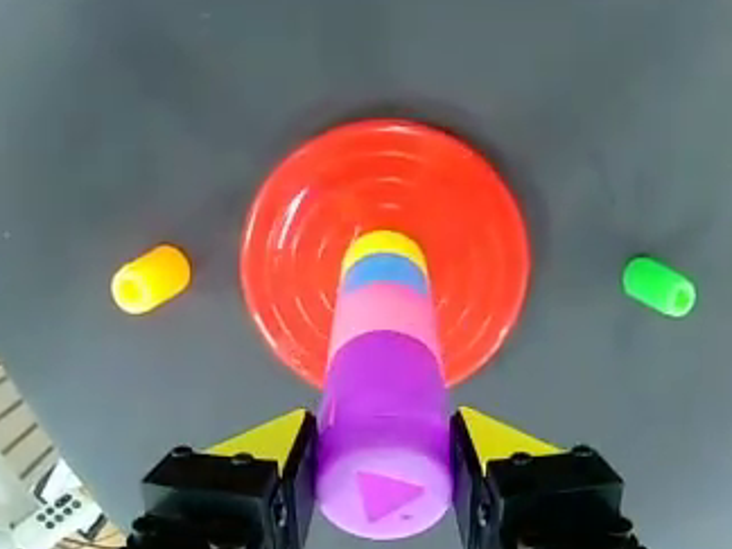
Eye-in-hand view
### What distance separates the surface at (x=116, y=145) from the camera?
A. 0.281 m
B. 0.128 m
A. 0.281 m

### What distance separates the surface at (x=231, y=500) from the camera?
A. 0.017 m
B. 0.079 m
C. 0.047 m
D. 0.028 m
B. 0.079 m

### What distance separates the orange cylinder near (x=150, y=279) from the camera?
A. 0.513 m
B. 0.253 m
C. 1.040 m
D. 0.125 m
B. 0.253 m

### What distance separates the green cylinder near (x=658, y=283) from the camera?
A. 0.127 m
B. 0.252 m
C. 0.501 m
B. 0.252 m

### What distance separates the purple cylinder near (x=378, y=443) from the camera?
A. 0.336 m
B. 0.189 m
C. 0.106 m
C. 0.106 m

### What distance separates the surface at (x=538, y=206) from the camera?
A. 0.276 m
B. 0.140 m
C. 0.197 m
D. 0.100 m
A. 0.276 m

